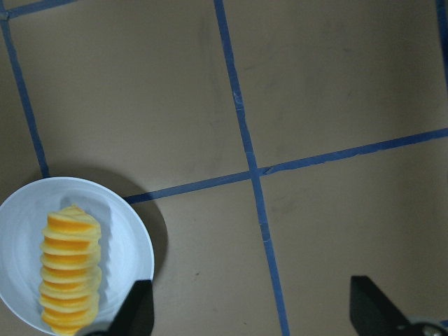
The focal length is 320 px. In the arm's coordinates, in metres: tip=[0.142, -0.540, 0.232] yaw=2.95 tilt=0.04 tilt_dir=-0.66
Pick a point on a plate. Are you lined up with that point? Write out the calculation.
Plate: at (127, 262)
Spot straight below the gripper: (243, 201)
Error right in the picture ≈ -0.145 m
Error up in the picture ≈ -0.075 m
Picture right, in the arm's axes = (cos(yaw), sin(yaw)) = (cos(2.95), sin(2.95)) = (-0.982, 0.190)
Picture up, in the arm's axes = (-sin(yaw), cos(yaw)) = (-0.190, -0.982)
Move = error right × picture right + error up × picture up = -0.145 × (-0.982, 0.190) + (-0.075) × (-0.190, -0.982) = (0.157, 0.046) m
Goal = tip + move = (0.142, -0.540) + (0.157, 0.046) = (0.299, -0.494) m
Length of the move = √(0.157² + 0.046²) = 0.164 m
Lined up (within 0.02 m)? 0.164 ≥ 0.02, so no
